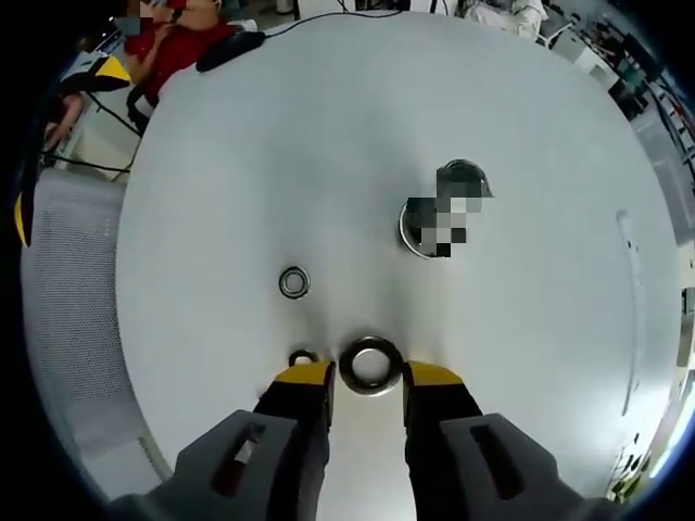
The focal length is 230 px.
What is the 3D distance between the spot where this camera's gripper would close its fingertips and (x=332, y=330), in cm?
3.0

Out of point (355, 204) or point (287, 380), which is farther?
point (355, 204)

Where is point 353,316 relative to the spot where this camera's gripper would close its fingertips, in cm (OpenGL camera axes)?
(-0.6, 3.2, -0.4)

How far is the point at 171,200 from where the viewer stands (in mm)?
152

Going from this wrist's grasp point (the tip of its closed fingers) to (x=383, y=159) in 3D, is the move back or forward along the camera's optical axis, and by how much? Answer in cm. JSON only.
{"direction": "forward", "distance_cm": 2.1}

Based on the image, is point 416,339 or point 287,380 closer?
point 287,380

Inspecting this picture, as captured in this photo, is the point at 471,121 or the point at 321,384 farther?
the point at 471,121

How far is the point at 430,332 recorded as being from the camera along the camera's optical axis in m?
0.13

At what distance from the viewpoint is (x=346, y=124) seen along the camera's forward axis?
153 mm

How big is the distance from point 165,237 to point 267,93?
0.535 feet

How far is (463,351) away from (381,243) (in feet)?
0.27

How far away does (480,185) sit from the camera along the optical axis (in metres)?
0.07

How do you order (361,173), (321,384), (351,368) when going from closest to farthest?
(321,384)
(351,368)
(361,173)

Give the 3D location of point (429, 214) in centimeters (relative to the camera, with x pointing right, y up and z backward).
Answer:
(3.2, 2.3, -9.7)

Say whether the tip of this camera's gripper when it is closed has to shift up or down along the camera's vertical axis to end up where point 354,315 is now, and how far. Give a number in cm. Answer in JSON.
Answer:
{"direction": "up", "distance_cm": 3.3}

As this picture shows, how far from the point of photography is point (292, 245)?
0.14 metres

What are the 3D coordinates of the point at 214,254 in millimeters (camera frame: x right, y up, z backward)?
(-99, 7, -140)

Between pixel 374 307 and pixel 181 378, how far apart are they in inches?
6.32

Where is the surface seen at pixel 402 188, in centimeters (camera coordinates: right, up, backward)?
(3.0, 5.0, -14.2)

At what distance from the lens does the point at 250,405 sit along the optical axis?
122mm

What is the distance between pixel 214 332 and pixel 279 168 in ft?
0.41

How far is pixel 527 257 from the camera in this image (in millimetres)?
130

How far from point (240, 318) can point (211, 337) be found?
0.03m

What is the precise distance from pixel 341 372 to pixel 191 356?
0.372 feet

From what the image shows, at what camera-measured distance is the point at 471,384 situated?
0.390ft

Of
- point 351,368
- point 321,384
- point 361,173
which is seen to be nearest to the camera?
point 321,384

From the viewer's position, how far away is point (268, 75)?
17.3cm
